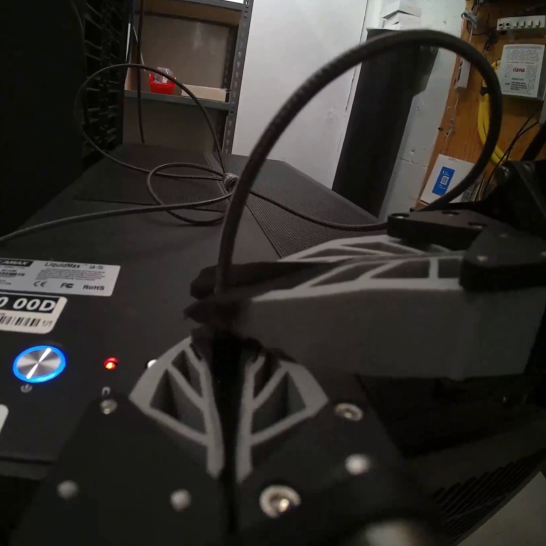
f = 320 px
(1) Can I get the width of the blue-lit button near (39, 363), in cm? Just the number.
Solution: 1.8
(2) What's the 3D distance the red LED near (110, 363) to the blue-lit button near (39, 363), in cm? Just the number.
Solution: 2.4
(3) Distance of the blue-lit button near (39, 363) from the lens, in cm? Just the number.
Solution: 10.5
